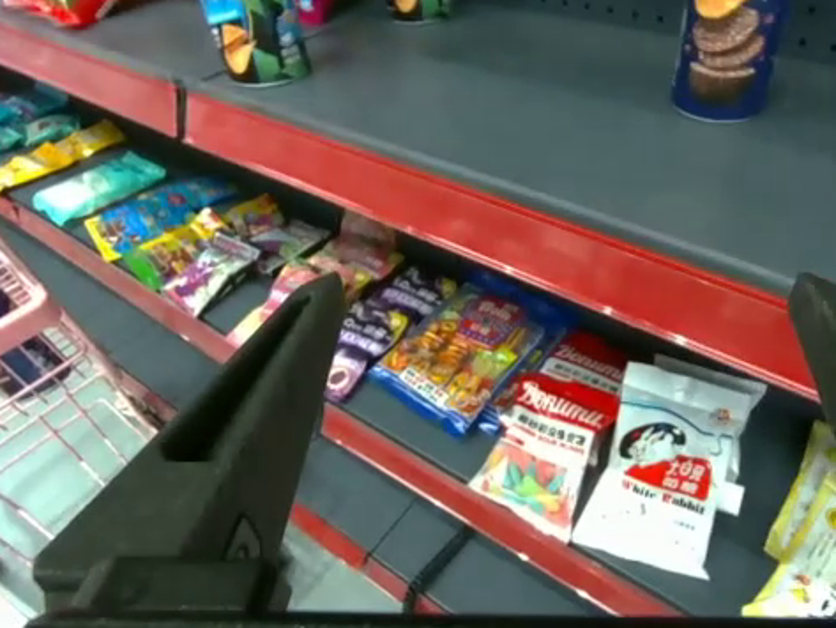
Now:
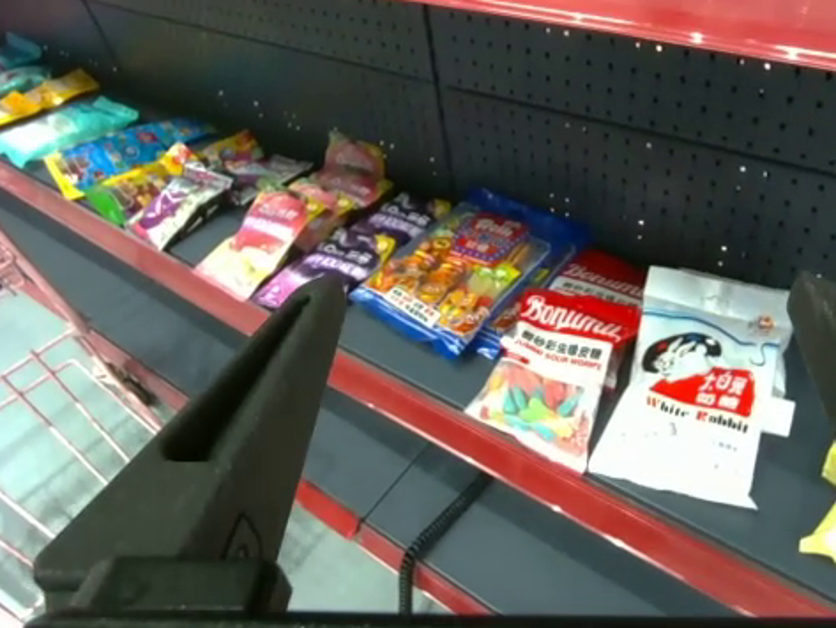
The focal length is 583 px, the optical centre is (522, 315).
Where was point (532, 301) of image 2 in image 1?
[528, 386]
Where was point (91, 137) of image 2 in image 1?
[123, 194]
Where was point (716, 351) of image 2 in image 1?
[681, 440]
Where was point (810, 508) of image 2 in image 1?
[751, 579]
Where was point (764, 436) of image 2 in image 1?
[718, 515]
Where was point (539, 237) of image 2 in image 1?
[534, 321]
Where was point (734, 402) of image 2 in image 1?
[693, 487]
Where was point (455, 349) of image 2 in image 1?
[460, 427]
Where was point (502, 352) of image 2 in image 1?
[501, 431]
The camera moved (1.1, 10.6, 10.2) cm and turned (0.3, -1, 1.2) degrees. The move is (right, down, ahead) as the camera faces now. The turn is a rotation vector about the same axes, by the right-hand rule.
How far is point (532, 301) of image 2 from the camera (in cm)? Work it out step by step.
Same point in image 1: (528, 386)
Lens distortion: small
Corrected for the turn = (528, 386) rotated by (-0.3, 1, -1.2) degrees = (540, 389)
Parallax in y = 389 - 301 = 88 px
Pixels from centre = 389 - 315 = 74 px
Depth = (focal length * move down - pixels from centre * move ahead) / parallax = (583 * 10.6 - 74 * 10.2) / 88 = (6179.8 - 754.8) / 88 = 5425 / 88 = 61.6 cm
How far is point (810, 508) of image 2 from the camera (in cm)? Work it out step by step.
Same point in image 1: (751, 579)
Lens distortion: small
Corrected for the turn = (751, 579) rotated by (-0.3, 1, -1.2) degrees = (769, 580)
Parallax in y = 580 - 508 = 72 px
Pixels from centre = 580 - 315 = 265 px
Depth = (focal length * move down - pixels from centre * move ahead) / parallax = (583 * 10.6 - 265 * 10.2) / 72 = (6179.8 - 2703) / 72 = 3476.8 / 72 = 48.3 cm
